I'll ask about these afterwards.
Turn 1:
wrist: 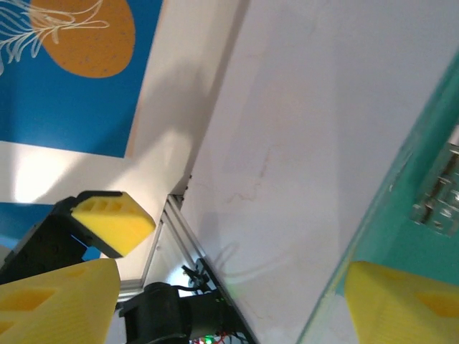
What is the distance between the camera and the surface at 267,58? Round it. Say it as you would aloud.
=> Forty-four centimetres.
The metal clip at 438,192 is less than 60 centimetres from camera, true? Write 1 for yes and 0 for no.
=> 1
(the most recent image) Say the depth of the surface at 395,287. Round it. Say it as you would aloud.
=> Seven centimetres.
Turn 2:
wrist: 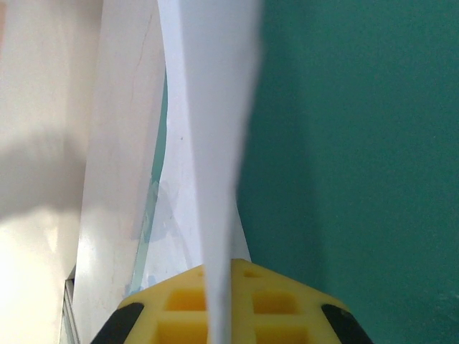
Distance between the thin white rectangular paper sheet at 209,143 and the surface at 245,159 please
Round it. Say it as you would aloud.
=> Three centimetres.
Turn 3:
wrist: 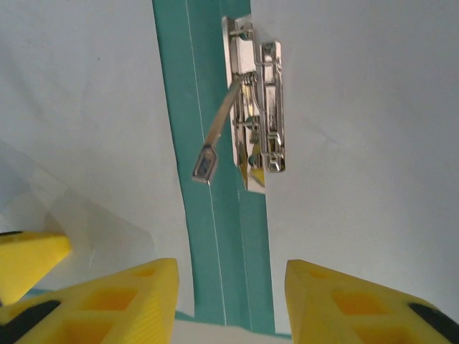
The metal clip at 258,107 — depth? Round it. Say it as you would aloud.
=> Sixteen centimetres.
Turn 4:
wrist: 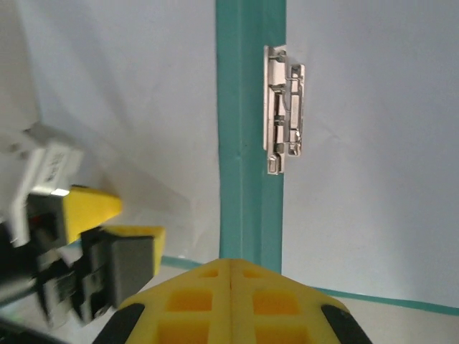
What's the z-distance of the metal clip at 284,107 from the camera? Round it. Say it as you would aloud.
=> Twenty-three centimetres.
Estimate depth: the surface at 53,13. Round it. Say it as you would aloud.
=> Twenty-eight centimetres.
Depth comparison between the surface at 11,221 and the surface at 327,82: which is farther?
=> The surface at 327,82.
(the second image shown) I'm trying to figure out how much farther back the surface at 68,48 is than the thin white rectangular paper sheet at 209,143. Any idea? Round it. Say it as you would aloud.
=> Twenty-nine centimetres.
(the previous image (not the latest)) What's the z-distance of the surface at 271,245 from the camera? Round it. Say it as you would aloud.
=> Eighteen centimetres.
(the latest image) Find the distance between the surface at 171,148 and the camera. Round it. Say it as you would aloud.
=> Twenty-seven centimetres.
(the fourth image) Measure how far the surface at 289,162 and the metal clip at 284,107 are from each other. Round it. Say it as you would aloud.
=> Four centimetres.
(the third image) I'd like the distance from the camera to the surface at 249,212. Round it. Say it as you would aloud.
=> Eighteen centimetres.
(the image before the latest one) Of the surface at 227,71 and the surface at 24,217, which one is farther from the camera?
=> The surface at 24,217.
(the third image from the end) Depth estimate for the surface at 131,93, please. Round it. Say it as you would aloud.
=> Twenty-nine centimetres.
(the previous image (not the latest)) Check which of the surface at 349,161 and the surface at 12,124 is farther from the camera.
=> The surface at 12,124.
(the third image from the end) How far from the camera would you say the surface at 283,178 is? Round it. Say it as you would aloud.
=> Twelve centimetres.
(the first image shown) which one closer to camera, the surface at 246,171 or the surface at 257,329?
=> The surface at 257,329.
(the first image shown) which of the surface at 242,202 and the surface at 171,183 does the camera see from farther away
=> The surface at 171,183.
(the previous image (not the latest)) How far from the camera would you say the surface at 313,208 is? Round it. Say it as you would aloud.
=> Seventeen centimetres.
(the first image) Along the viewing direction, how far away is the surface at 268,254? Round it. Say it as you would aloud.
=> Thirty-nine centimetres.
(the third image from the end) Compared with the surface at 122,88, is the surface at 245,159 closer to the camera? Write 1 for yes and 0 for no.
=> 1
